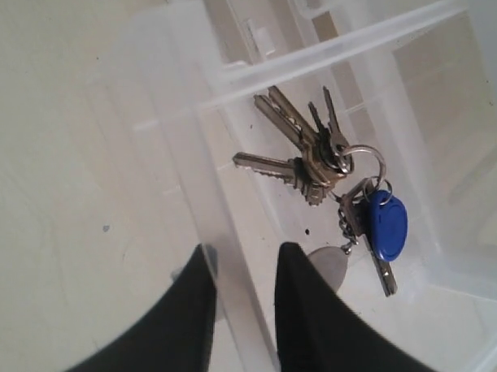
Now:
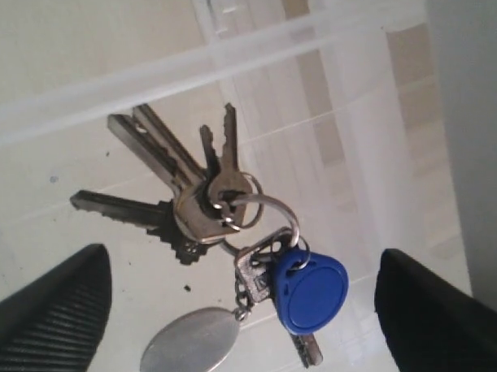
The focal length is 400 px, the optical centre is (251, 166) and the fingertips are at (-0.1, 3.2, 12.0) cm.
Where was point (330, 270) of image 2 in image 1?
[399, 208]
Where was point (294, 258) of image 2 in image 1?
[382, 195]
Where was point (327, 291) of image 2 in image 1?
[398, 225]
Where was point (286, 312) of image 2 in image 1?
[380, 239]
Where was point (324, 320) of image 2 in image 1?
[398, 250]
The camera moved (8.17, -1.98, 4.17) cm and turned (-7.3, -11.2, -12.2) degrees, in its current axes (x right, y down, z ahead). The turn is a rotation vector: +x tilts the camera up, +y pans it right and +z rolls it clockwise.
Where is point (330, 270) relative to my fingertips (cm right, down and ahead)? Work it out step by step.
In image 1: (399, 208)
Lens distortion: small
Corrected for the turn = (399, 208) rotated by (7.3, 11.2, 12.2) degrees = (485, 200)
Shift in x = 485 - 330 = 155 px
Pixels from centre = 485 - 251 = 234 px
Depth = (focal length × move right - pixels from centre × move ahead) / shift = (400 × 8.17 - 234 × 4.17) / 155 = (3268 - 975.78) / 155 = 2292.22 / 155 = 14.8 cm
Right of the camera = (x - centre x) × depth / focal length = (330 - 251) × 14.8 / 400 = 2.9 cm
Down from the camera = (y - centre y) × depth / focal length = (270 - 166) × 14.8 / 400 = 3.8 cm
From the fingertips = (right, down, depth) - fingertips = (2.9, 3.8, 14.8) - (-0.1, 3.2, 12.0) = (3.0, 0.6, 2.8) cm
Between the fingers? no
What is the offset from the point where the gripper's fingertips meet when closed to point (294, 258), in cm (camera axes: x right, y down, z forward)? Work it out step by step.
In image 1: (382, 195)
Lens distortion: small
Corrected for the turn = (382, 195) rotated by (7.3, 11.2, 12.2) degrees = (470, 183)
Shift in x = 470 - 294 = 176 px
Pixels from centre = 470 - 251 = 219 px
Depth = (focal length × move right - pixels from centre × move ahead) / shift = (400 × 8.17 - 219 × 4.17) / 176 = (3268 - 913.23) / 176 = 2354.77 / 176 = 13.4 cm
Right of the camera = (x - centre x) × depth / focal length = (294 - 251) × 13.4 / 400 = 1.4 cm
Down from the camera = (y - centre y) × depth / focal length = (258 - 166) × 13.4 / 400 = 3.1 cm
From the fingertips = (right, down, depth) - fingertips = (1.4, 3.1, 13.4) - (-0.1, 3.2, 12.0) = (1.5, -0.1, 1.4) cm
Between the fingers? maybe
